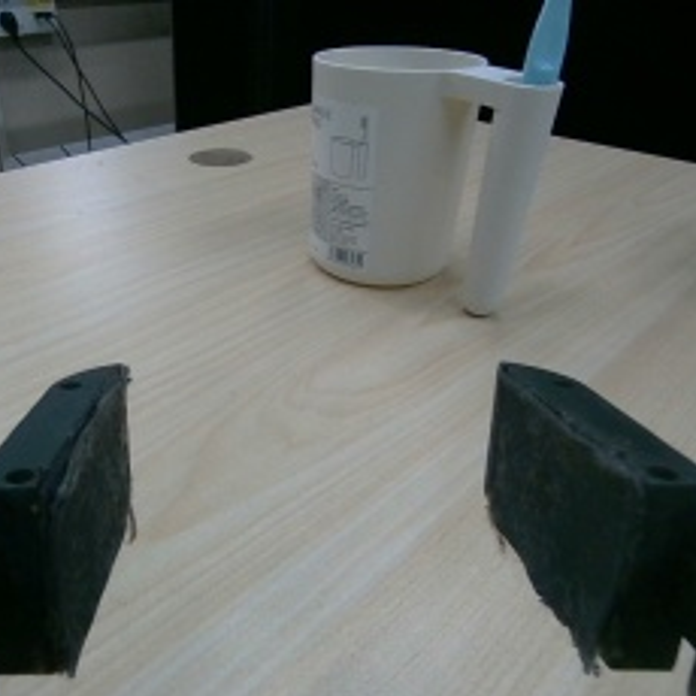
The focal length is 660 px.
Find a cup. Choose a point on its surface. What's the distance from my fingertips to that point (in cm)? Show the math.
Where the fingertips would meet: pixel (316, 407), depth ≈ 11.4 cm
Cup: pixel (400, 98), depth ≈ 26.0 cm
Ahead = object depth - fingertip depth = 26.0 - 11.4 = 14.6 cm
Right of the fingertips ≈ 4.6 cm
Down from the fingertips ≈ -11.3 cm
Straight-line distance = √(ahead² + right² + down²) = √(14.6² + 4.6² + (-11.3)²) = 19.0 cm
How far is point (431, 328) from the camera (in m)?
0.283
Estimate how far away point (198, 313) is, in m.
0.290
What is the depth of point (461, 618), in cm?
16.2
